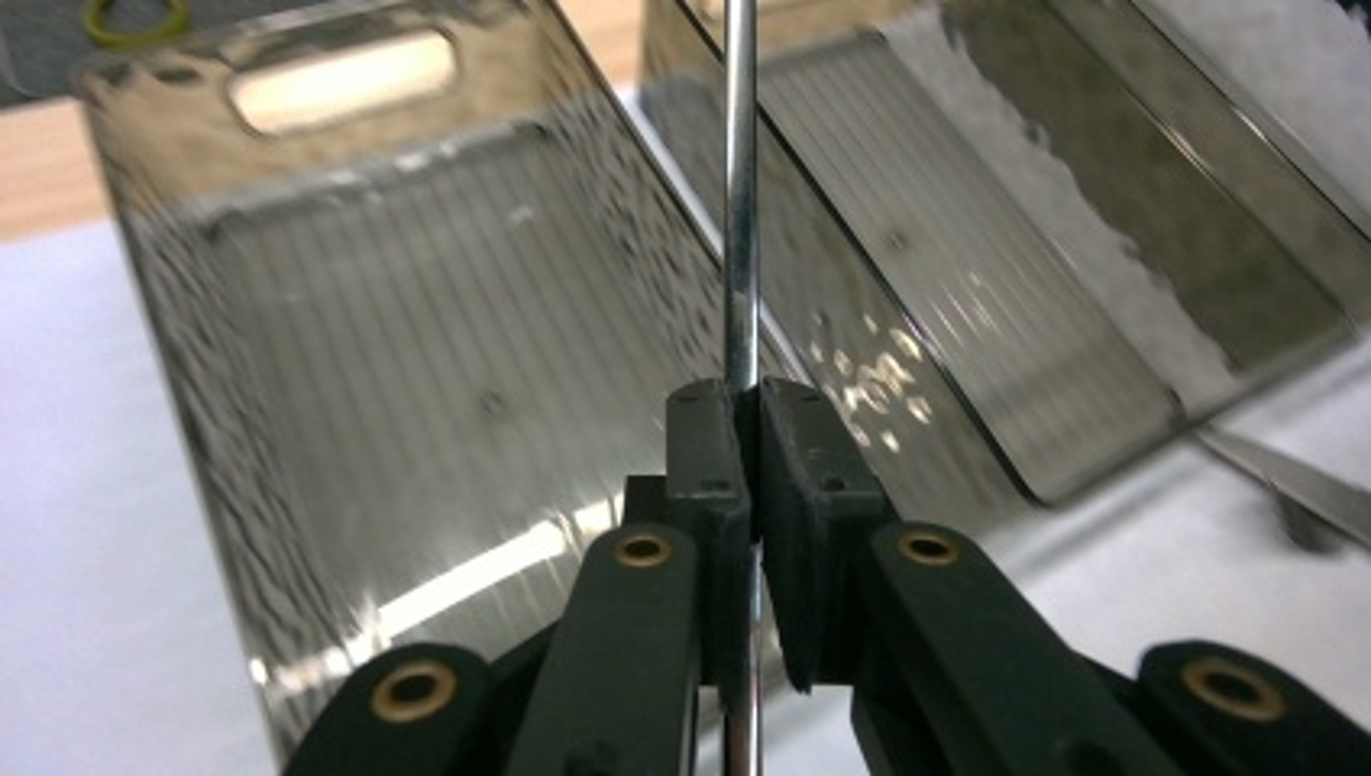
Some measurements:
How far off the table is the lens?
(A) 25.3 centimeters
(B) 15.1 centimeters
A

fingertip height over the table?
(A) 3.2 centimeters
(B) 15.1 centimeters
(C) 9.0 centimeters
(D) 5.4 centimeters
B

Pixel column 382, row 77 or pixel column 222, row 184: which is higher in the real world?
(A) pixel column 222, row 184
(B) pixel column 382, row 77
B

